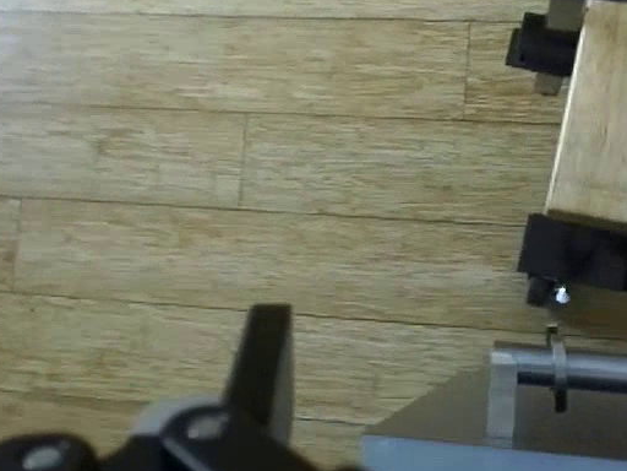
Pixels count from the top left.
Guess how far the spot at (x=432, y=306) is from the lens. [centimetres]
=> 114.1 centimetres
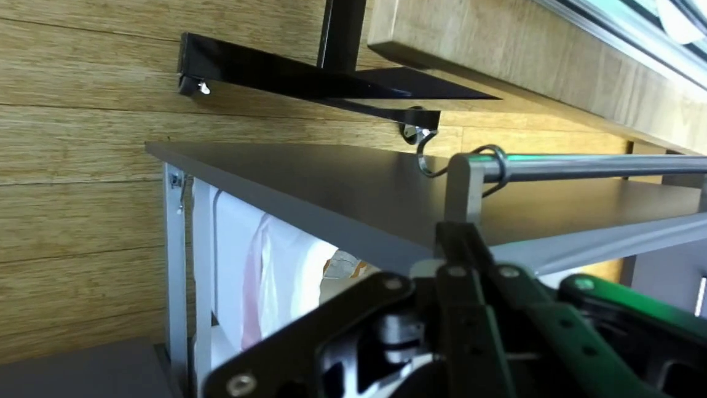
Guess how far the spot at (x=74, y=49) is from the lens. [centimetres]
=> 79.4 centimetres
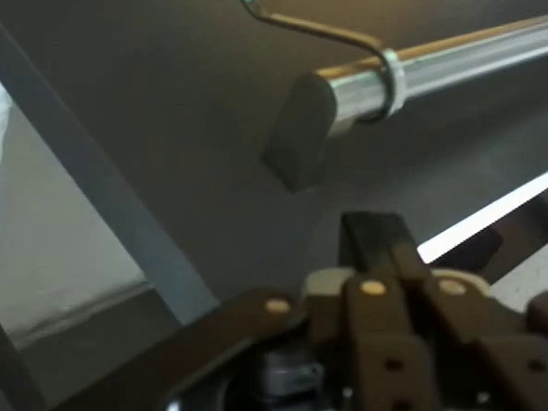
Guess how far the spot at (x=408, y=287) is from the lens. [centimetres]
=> 13.0 centimetres
